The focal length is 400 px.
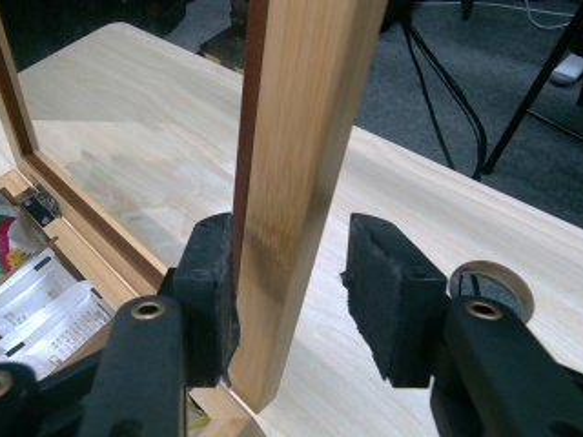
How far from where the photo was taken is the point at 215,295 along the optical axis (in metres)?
0.071

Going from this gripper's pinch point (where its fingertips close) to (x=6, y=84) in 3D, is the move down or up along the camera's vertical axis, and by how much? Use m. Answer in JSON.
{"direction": "up", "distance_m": 0.081}

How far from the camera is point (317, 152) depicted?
72 millimetres

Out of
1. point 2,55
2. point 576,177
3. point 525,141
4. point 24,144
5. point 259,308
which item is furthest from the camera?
point 525,141

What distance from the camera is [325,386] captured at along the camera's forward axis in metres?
0.236

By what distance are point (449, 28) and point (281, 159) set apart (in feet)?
5.904

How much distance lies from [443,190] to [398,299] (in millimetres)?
269

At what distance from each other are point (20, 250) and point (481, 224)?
314 millimetres

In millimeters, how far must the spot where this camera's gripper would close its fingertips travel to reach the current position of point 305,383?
156

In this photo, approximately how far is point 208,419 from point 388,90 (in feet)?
4.536

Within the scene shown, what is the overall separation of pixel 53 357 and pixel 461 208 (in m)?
0.287

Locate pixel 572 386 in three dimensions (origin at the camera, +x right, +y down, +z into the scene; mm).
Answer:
(36, 22, 54)

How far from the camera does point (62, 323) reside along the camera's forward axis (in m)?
0.198

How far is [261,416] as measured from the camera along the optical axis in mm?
227

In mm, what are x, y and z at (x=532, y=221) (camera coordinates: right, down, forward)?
(173, 2, 301)

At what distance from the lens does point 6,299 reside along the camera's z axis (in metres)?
0.201

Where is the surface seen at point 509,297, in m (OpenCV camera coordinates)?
(0.139, 0.051, 0.267)

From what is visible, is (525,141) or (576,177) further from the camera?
(525,141)

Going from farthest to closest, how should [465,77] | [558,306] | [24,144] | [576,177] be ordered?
[465,77], [576,177], [558,306], [24,144]

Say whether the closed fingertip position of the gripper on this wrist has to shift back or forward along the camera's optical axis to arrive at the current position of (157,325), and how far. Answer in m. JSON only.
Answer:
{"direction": "back", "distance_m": 0.050}

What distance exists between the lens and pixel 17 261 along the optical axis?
22.3 cm

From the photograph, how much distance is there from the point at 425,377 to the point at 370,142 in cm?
29.9

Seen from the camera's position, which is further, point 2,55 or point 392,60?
point 392,60

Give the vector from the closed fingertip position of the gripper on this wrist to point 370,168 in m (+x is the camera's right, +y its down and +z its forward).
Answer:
(0.067, -0.048, 0.226)

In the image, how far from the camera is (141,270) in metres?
0.183

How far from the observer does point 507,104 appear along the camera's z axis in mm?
1315

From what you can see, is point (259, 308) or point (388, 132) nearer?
point (259, 308)
